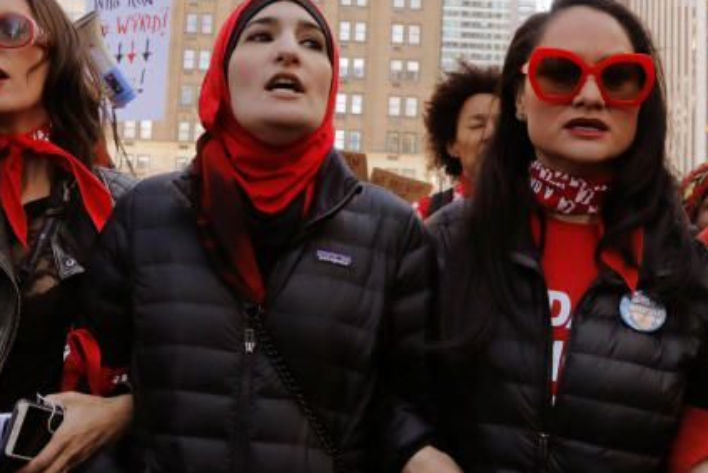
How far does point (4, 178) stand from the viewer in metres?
2.59

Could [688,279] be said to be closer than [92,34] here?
Yes

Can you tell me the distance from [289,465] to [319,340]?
280 mm

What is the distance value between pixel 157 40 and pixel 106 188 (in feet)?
17.4

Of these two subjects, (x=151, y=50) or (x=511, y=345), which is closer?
(x=511, y=345)

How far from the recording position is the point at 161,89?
24.5 feet

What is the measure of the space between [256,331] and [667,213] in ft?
3.56

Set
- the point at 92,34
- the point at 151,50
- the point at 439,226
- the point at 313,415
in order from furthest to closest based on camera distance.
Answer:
the point at 151,50 > the point at 92,34 > the point at 439,226 > the point at 313,415

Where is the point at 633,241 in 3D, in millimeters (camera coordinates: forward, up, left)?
(2395, -9, -696)

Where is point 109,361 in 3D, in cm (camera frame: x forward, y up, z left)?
(248, -32, 63)

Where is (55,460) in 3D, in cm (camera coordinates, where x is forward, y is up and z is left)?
(219, -51, 68)

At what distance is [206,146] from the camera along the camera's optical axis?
2355 millimetres

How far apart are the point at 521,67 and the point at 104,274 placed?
125 centimetres

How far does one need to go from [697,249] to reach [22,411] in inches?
66.2

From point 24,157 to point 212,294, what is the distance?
2.88ft

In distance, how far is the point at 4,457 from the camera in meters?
2.31

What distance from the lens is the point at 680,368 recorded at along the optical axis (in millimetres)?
2324

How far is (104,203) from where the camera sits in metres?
2.71

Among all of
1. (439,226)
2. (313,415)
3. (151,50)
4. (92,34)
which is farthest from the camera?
(151,50)

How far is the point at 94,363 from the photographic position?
2495mm

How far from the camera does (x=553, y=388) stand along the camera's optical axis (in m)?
2.27

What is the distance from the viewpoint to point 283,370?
7.15 ft
